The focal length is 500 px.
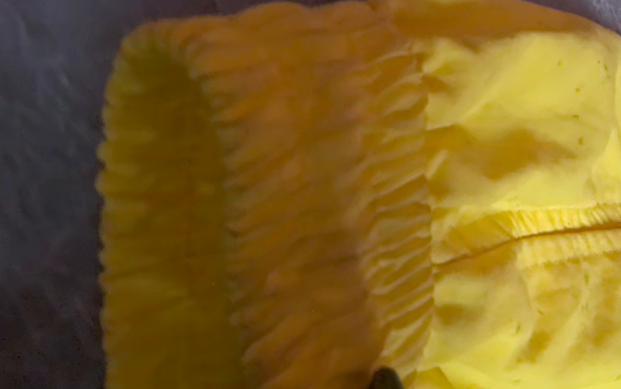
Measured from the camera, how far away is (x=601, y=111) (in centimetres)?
17.5

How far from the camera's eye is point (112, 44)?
86 mm

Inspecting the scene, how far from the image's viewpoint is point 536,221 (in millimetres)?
176

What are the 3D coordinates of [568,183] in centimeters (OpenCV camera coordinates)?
(9.0, -0.4, 17.4)

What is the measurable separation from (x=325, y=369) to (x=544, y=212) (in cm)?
12.0

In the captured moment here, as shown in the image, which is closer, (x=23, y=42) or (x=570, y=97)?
(x=23, y=42)

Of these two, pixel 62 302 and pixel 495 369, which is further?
pixel 495 369

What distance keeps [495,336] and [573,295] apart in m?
0.048

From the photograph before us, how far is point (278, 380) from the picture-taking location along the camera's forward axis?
8.6 cm

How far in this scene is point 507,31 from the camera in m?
0.136

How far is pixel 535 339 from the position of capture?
0.574 ft

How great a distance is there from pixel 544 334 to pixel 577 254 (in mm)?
33

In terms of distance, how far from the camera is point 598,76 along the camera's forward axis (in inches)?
6.65

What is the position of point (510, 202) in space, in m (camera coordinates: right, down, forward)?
(0.063, 0.002, 0.158)

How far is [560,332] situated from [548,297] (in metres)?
0.013

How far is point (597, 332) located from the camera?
0.195 meters
